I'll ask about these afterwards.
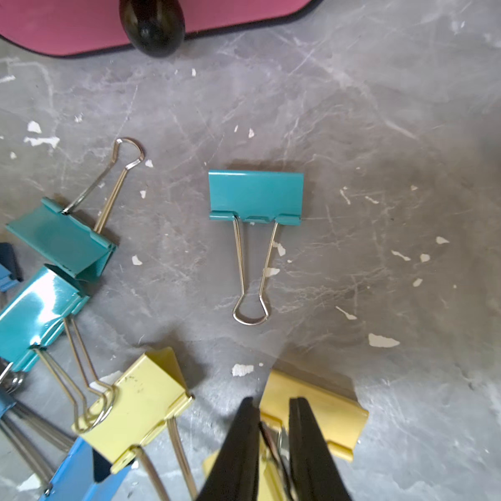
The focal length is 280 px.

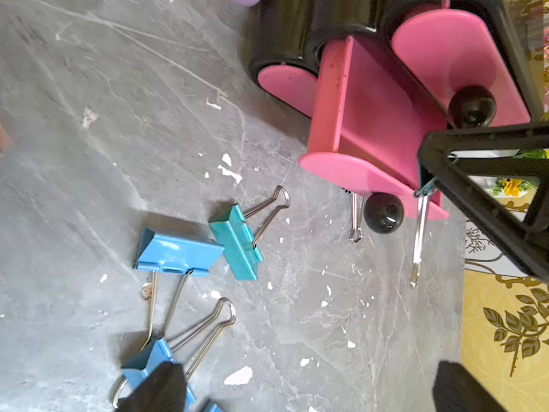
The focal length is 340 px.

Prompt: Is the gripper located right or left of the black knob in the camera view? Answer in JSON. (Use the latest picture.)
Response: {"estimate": "left"}

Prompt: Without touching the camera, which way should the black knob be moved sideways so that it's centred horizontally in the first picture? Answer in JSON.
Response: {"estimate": "right"}

